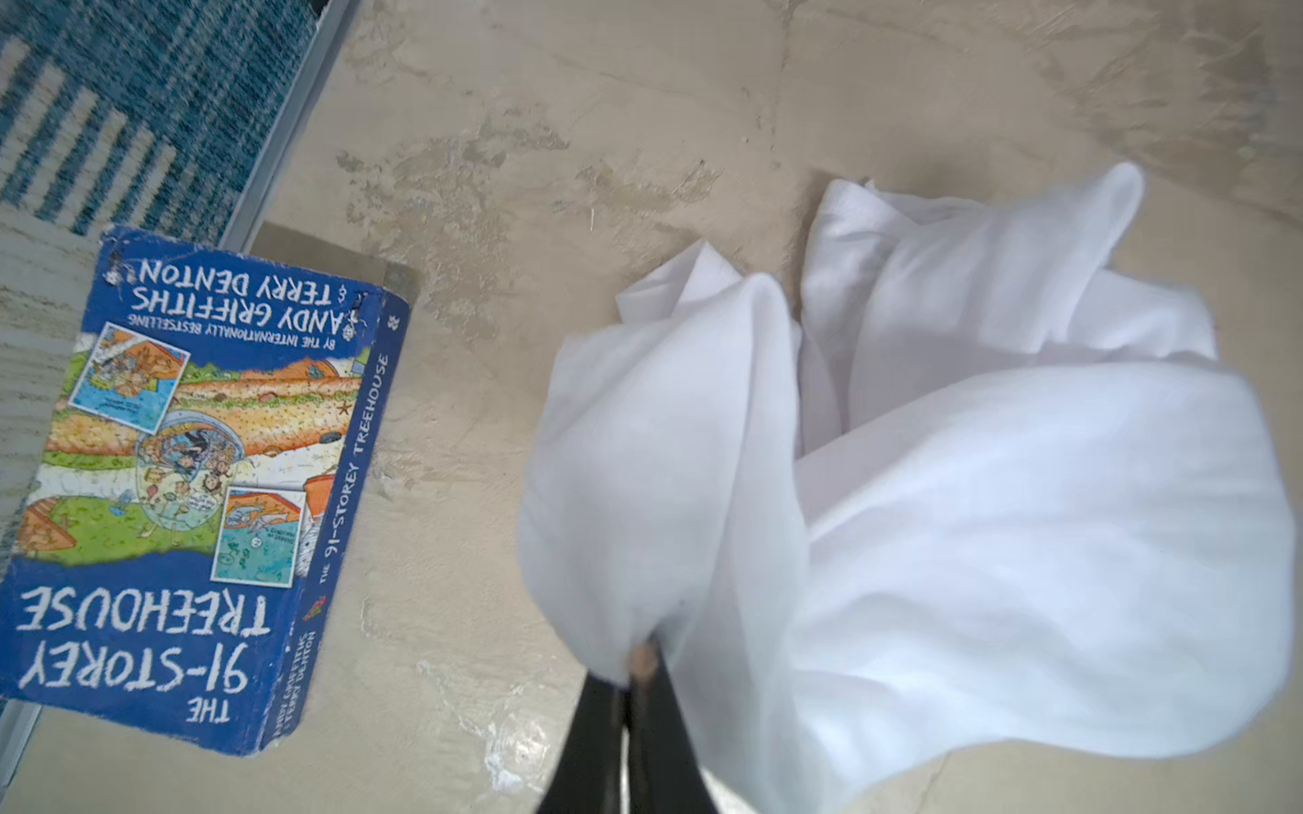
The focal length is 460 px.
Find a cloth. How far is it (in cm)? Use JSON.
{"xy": [934, 518], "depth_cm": 12.5}
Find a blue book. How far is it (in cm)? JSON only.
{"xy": [192, 504], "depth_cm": 20.7}
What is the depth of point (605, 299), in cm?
23.2
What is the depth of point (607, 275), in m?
0.234
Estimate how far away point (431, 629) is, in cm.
21.3
